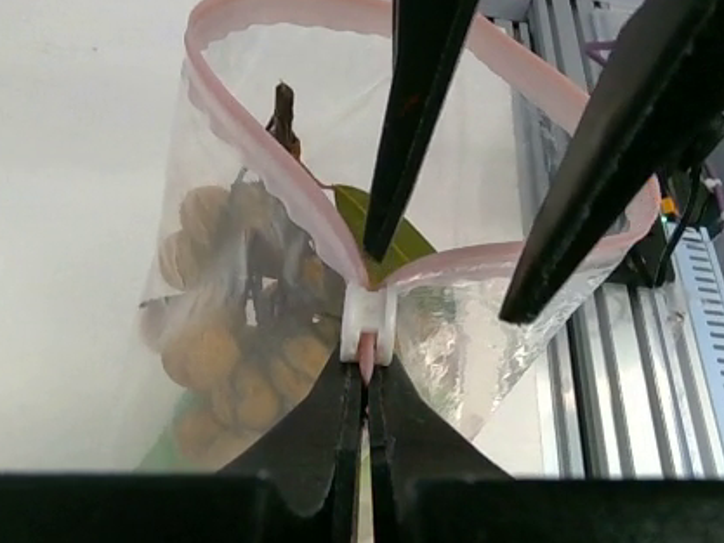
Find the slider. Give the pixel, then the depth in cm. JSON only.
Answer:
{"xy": [367, 318], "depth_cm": 12.8}

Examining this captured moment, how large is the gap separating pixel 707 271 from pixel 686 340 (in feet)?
0.261

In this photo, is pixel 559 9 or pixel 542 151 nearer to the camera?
pixel 542 151

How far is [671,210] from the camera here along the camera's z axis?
58.9cm

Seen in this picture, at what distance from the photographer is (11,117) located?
1.860 ft

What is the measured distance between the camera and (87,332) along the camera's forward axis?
460mm

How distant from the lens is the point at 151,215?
1.721 ft

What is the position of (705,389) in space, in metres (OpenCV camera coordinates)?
(0.256, 0.088, 0.493)

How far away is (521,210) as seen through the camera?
0.579 m

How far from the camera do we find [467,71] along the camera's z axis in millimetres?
685

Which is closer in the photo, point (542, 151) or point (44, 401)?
point (44, 401)

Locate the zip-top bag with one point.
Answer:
(212,200)

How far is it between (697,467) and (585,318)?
0.429 feet

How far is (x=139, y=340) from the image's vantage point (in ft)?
1.514

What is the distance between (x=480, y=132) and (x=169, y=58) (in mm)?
299

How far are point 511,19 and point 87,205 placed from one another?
1.781 ft

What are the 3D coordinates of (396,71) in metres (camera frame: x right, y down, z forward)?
(0.006, -0.032, 0.109)

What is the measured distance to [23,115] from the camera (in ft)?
1.870

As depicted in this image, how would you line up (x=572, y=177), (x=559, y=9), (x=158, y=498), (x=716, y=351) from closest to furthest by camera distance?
(x=158, y=498)
(x=572, y=177)
(x=716, y=351)
(x=559, y=9)
